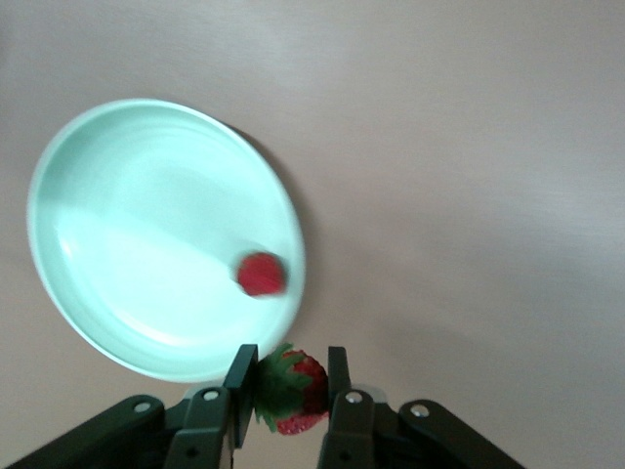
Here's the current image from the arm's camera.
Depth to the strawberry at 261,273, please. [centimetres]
Close to 24.7 centimetres.
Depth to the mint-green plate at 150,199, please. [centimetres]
Close to 27.1 centimetres.
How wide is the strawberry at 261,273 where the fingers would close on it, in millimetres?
32 millimetres wide.
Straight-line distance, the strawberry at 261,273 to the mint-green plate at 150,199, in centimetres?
Approximately 10.0 centimetres.
